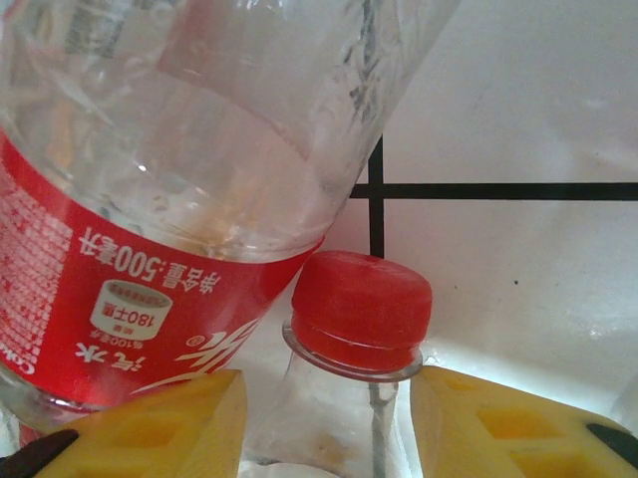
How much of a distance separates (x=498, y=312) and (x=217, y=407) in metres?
0.07

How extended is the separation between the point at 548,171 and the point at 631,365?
51 millimetres

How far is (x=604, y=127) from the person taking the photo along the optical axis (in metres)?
0.08

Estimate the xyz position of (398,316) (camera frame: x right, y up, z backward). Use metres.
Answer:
(0.018, -0.017, -0.089)

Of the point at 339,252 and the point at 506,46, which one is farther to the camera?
the point at 339,252

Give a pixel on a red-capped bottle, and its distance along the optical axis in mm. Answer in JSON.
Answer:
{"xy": [359, 309], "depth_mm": 89}

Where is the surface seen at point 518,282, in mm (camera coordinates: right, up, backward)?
(49, -10, -97)

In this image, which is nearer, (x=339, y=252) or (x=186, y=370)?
(x=186, y=370)

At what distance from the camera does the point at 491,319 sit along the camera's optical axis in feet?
0.33

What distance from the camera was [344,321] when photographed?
88 mm

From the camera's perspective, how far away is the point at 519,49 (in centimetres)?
8.4

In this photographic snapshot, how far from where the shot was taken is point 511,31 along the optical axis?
3.29 inches

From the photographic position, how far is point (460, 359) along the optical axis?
10.8 centimetres

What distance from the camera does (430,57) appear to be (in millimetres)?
91

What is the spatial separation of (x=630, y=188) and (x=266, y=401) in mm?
120

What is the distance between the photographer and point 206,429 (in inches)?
2.64

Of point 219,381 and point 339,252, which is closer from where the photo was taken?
point 219,381
